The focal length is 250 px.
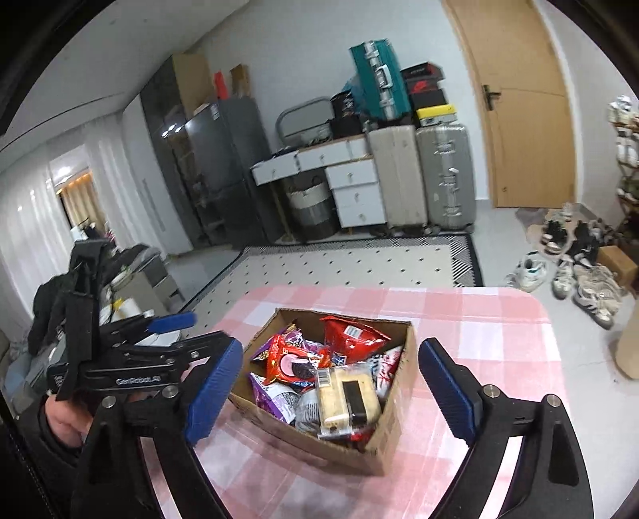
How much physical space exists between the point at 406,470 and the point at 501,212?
2.532 meters

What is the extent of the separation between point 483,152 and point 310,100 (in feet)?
6.006

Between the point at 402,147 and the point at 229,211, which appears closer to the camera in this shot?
the point at 402,147

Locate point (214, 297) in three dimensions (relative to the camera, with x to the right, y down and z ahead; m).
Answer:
(-1.046, 0.190, 2.038)

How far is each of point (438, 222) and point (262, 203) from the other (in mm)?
1755

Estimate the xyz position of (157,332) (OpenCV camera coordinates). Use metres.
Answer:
(-0.185, 0.060, 0.208)

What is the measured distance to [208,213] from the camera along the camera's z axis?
2.845 metres

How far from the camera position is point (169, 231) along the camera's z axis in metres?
3.185

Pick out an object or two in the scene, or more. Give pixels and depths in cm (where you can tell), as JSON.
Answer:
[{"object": "clear-wrapped pale cake", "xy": [343, 395]}, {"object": "big red bag", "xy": [352, 335], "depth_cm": 31.7}, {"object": "red packet", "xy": [288, 363], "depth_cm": 31.7}, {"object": "pink check cloth", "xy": [479, 319], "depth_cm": 40.3}, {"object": "open cardboard box", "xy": [340, 451], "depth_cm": 19.4}]

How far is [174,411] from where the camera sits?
0.217 ft

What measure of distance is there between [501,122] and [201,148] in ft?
10.251

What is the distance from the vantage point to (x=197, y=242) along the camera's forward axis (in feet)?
10.722

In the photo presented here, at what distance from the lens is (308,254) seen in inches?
88.47

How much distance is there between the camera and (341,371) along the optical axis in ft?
0.932

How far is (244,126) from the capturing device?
2115 millimetres

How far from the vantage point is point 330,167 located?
2.014 m

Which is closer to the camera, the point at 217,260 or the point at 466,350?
the point at 466,350

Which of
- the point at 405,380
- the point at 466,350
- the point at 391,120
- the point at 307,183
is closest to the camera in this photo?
the point at 405,380
